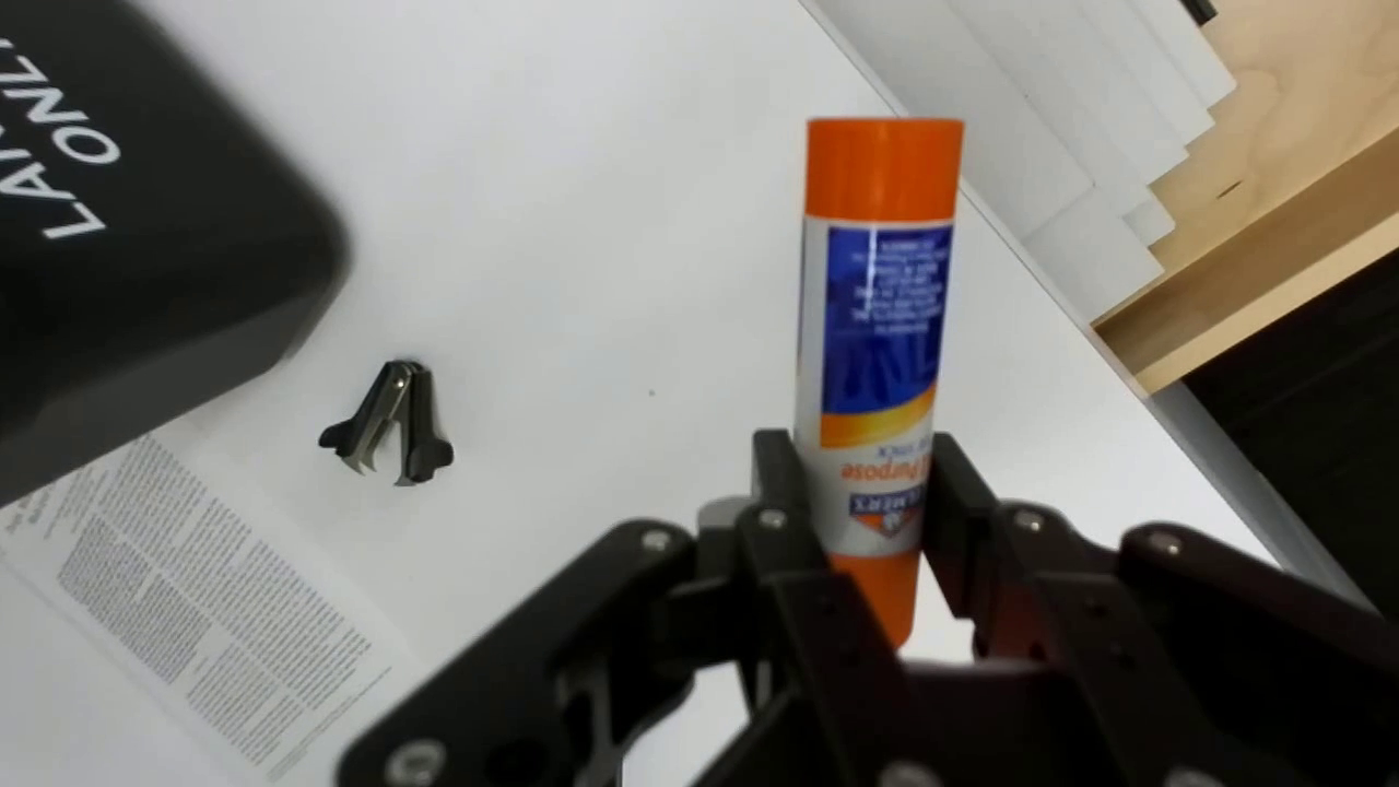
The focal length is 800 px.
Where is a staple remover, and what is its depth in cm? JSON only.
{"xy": [419, 429], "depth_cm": 37.0}
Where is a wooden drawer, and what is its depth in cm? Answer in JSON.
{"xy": [1268, 273], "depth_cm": 33.8}
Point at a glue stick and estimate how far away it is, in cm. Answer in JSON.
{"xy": [883, 317], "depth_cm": 13.7}
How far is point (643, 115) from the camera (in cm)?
29.8
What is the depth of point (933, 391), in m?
0.148
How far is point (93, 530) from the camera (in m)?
0.486
